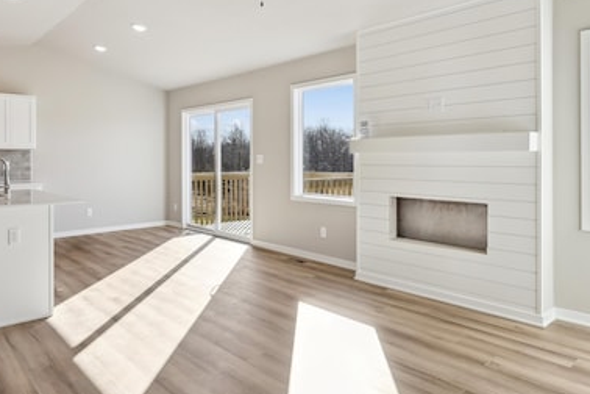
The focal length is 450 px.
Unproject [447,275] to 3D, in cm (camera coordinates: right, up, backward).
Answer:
(128, -67, -423)

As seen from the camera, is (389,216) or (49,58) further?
(49,58)

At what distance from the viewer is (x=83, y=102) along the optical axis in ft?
22.1

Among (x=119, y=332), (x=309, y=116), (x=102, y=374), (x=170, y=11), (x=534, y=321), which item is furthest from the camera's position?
(x=309, y=116)

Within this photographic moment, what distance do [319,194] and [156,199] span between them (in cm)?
351

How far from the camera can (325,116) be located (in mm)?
5570

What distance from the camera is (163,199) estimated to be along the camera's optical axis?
7937mm

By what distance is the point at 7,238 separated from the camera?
3.15 m

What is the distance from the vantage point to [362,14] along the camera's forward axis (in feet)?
14.1

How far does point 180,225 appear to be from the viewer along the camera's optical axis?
7.67 m

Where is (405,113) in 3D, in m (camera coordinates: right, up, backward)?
(1.00, 0.80, -4.38)

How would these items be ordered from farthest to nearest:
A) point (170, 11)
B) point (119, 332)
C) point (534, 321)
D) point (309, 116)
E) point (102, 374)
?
point (309, 116)
point (170, 11)
point (534, 321)
point (119, 332)
point (102, 374)

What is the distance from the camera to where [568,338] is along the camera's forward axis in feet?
11.7

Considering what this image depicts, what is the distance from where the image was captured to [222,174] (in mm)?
7117

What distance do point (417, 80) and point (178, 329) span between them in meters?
2.99

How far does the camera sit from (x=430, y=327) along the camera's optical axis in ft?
11.8

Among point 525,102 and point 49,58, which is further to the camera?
point 49,58

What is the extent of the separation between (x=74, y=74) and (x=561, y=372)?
686cm

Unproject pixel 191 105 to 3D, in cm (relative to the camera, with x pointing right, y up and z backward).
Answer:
(-177, 155, -733)

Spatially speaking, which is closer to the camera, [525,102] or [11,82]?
[525,102]

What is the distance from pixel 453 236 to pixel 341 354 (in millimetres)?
1837

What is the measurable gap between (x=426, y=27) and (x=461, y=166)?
128cm

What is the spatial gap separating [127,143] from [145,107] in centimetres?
73
